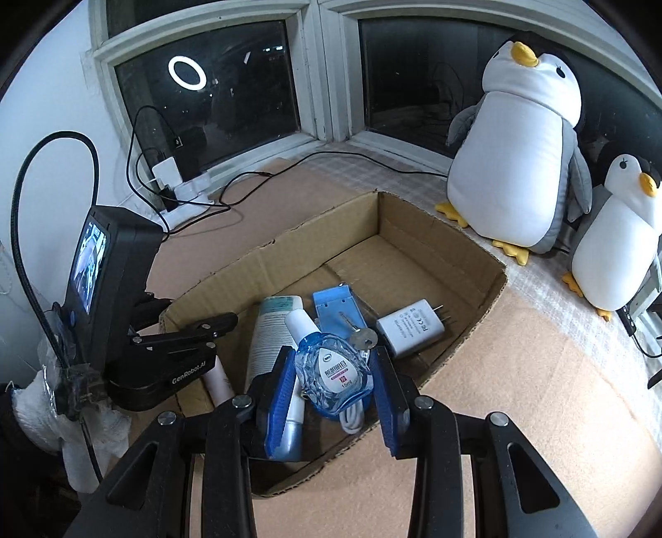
### Which way does the small blue eye-drop bottle at (334, 376) need to move relative to the camera to reach the cardboard box at (396, 255), farther or closer?
farther

### If the small blue eye-drop bottle at (334, 376) were slid to the cardboard box at (396, 255), which way would it move in the image, down or up?
up

### In terms of width, is the small blue eye-drop bottle at (334, 376) larger than 5 cm?
no

